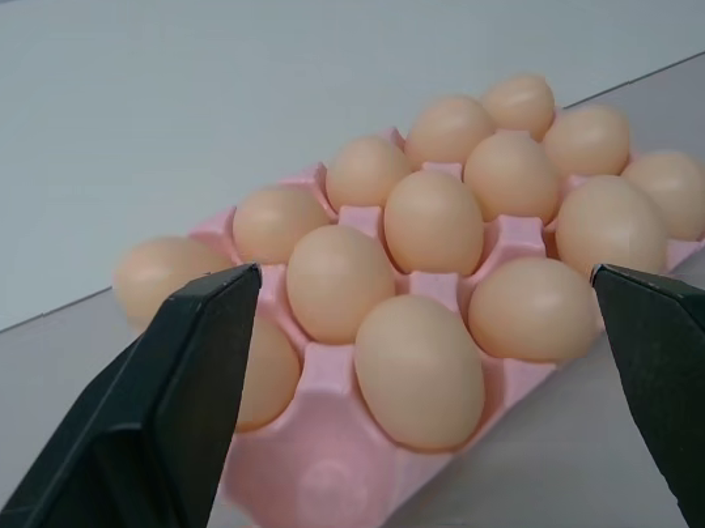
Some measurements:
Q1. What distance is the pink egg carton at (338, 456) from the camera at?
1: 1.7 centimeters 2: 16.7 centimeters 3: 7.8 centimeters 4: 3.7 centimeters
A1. 2

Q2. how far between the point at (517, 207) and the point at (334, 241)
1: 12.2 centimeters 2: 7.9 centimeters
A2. 2

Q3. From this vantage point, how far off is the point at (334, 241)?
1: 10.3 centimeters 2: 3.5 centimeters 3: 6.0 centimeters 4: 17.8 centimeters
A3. 4

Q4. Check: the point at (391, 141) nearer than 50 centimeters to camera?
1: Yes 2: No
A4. 1

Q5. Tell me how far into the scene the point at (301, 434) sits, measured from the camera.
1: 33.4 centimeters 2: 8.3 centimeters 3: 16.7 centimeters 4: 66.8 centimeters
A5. 3

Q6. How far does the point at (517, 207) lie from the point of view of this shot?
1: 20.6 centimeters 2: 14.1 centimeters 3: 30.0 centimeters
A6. 1

